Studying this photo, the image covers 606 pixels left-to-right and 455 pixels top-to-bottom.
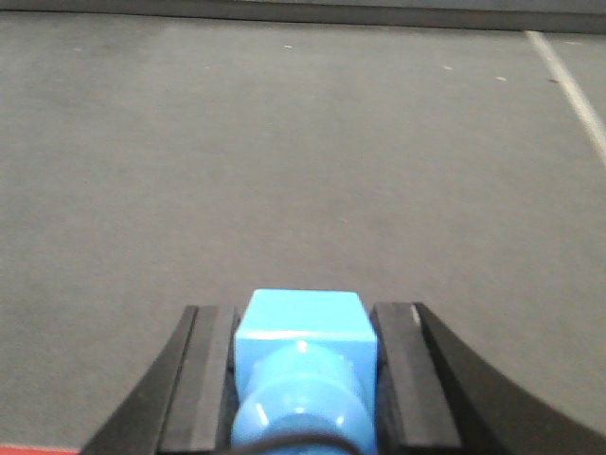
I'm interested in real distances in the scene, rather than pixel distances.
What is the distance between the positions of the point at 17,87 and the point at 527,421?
933 mm

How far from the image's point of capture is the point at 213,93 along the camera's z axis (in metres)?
0.795

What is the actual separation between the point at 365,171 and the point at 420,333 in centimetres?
55.5

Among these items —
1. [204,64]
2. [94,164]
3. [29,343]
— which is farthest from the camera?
[204,64]

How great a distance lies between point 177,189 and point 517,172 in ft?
1.510

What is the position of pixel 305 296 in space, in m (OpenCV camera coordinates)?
(0.001, 0.020, 0.114)

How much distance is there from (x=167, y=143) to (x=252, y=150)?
0.126 metres

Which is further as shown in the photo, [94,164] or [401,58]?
[401,58]

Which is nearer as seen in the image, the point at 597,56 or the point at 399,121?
the point at 399,121

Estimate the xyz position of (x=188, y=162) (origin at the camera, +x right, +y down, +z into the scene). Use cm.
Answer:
(-15.8, -6.9, 65.3)

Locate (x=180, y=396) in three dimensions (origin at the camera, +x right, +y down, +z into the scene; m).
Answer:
(-0.021, 0.032, 0.081)

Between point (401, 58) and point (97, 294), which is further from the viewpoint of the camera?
point (401, 58)

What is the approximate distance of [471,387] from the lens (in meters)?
0.077

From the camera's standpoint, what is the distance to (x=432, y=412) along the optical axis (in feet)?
0.260

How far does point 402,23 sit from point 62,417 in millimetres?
919

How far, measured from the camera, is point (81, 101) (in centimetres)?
76.9

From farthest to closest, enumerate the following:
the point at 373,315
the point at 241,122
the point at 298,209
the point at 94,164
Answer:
the point at 241,122 → the point at 94,164 → the point at 298,209 → the point at 373,315

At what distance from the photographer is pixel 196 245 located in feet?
1.760

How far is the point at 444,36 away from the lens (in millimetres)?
958

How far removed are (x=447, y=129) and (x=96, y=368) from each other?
1.873ft

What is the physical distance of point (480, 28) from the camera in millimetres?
984

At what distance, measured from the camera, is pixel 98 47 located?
920 mm

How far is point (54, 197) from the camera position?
59.6 centimetres
